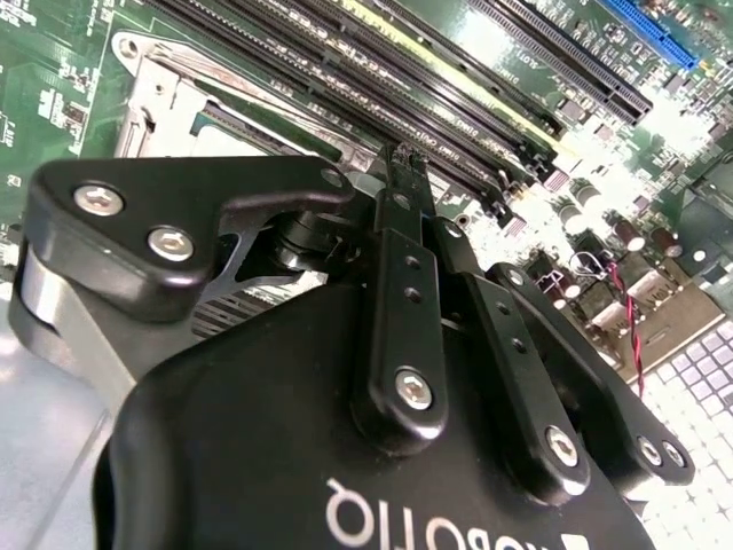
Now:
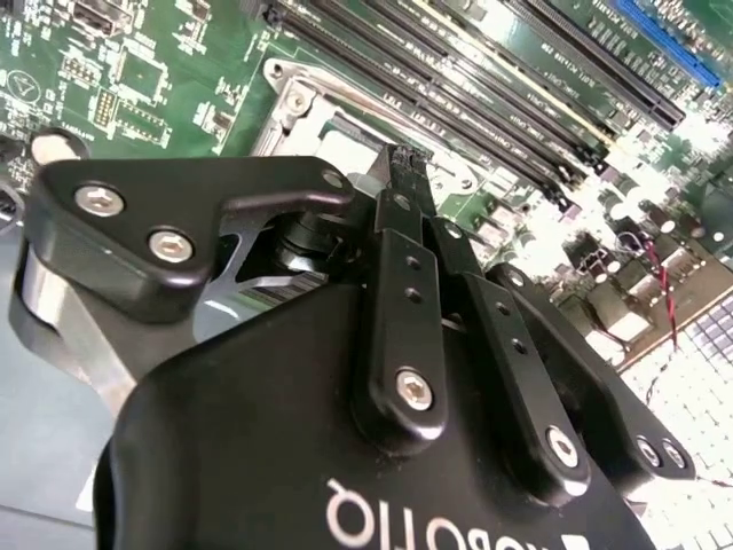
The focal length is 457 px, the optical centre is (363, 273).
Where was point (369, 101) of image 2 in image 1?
[252, 87]
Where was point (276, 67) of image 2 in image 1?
[130, 43]
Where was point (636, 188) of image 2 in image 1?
[596, 197]
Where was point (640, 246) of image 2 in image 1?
[602, 269]
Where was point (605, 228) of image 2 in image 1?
[563, 244]
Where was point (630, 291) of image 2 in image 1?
[594, 320]
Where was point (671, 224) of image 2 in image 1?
[640, 241]
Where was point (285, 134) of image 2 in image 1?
[150, 130]
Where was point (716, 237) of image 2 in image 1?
[697, 257]
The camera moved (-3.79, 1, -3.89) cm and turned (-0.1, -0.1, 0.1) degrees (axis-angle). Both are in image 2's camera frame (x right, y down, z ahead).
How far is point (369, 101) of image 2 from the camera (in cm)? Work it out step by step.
In image 1: (252, 87)
Lens distortion: small
Corrected for the turn = (252, 87) rotated by (0.1, 0.1, -0.1) degrees = (252, 86)
Parallax in x = 252 - 369 = -117 px
Pixels from centre = 252 - 363 = -111 px
Depth = (focal length × move right - pixels from centre × move ahead) / parallax = (457 × (-3.79) - (-111) × (-3.89)) / (-117) = (-1732.03 - 431.79) / (-117) = -2163.82 / (-117) = 18.5 cm
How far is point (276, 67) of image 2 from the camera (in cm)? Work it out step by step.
In image 1: (130, 43)
Lens distortion: small
Corrected for the turn = (130, 43) rotated by (0.1, 0.1, -0.1) degrees = (130, 43)
Parallax in x = 130 - 276 = -146 px
Pixels from centre = 130 - 363 = -233 px
Depth = (focal length × move right - pixels from centre × move ahead) / parallax = (457 × (-3.79) - (-233) × (-3.89)) / (-146) = (-1732.03 - 906.37) / (-146) = -2638.4 / (-146) = 18.1 cm
